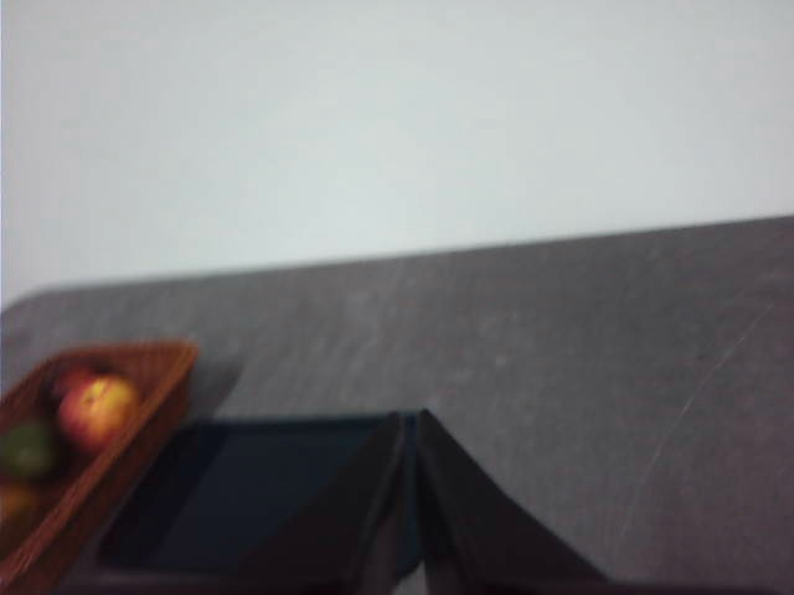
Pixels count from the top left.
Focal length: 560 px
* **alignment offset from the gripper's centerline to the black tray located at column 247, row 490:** Left by 13.7 cm, down by 25.9 cm
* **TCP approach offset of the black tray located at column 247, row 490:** 28.6 cm
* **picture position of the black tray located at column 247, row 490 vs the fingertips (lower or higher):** Lower
